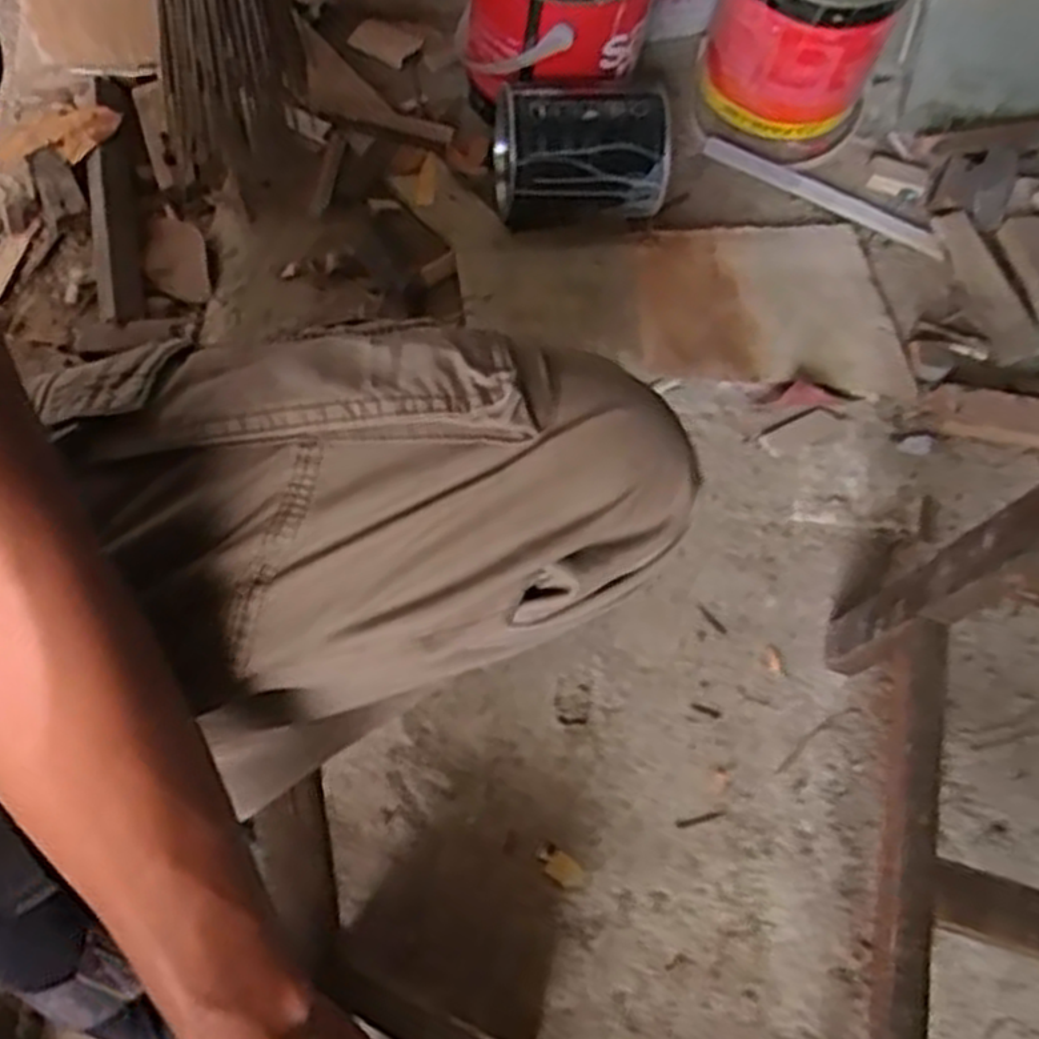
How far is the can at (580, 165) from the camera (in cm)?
81.8
